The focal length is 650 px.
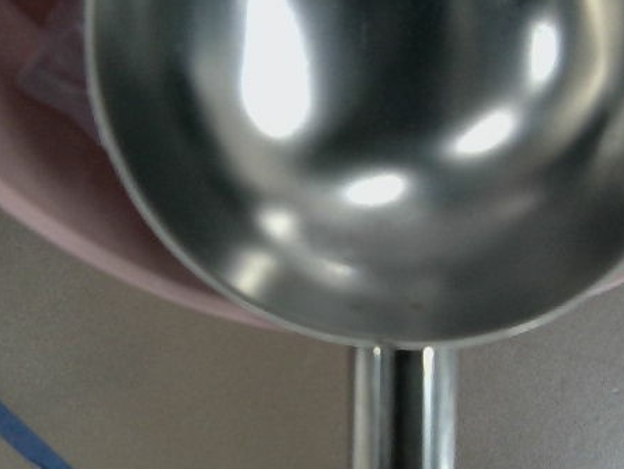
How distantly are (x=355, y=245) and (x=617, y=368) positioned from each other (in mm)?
205

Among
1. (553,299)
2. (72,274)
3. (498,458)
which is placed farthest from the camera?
(498,458)

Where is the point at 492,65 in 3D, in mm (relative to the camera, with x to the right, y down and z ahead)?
(34, -32, 120)

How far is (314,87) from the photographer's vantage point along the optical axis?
121 millimetres

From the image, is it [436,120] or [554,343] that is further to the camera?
[554,343]

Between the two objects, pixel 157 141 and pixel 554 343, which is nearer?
pixel 157 141

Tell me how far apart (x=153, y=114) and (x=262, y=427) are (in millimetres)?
172

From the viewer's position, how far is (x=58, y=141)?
0.395ft

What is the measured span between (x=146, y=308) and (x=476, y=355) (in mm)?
128

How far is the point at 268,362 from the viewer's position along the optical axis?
24.1cm

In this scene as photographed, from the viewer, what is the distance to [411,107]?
12.1 cm

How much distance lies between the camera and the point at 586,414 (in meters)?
0.280

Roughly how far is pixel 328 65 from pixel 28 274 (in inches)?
5.45

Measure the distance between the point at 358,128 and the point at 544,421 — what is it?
208 millimetres

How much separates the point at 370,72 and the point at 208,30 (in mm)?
31

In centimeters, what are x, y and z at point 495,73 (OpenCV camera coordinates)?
(3.4, -3.0, 12.0)

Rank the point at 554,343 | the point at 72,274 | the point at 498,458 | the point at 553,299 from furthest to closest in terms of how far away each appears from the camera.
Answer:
1. the point at 498,458
2. the point at 554,343
3. the point at 72,274
4. the point at 553,299

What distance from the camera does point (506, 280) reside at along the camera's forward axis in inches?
4.36

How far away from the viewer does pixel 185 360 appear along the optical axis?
235mm

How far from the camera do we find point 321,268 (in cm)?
11.3

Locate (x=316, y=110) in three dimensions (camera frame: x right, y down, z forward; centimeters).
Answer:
(0.1, -2.3, 12.1)

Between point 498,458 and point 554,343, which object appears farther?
point 498,458

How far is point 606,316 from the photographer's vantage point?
258 millimetres
